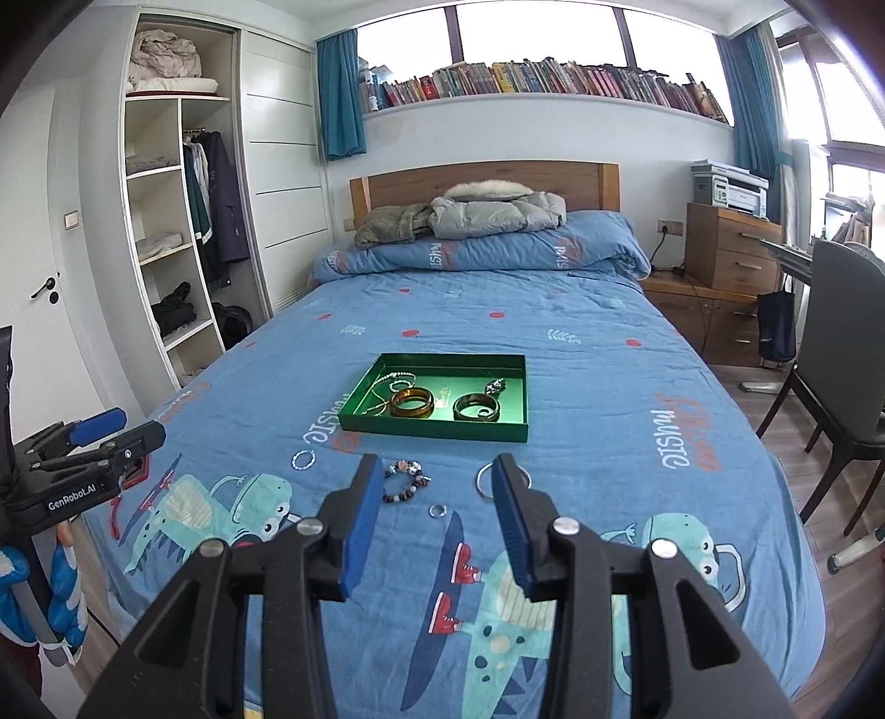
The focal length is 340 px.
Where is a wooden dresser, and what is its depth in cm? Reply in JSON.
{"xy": [717, 321], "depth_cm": 130.2}
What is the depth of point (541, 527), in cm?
7.9
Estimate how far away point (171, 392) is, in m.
1.04
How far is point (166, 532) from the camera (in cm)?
35.8
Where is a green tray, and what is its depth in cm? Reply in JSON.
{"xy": [449, 375], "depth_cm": 66.6}
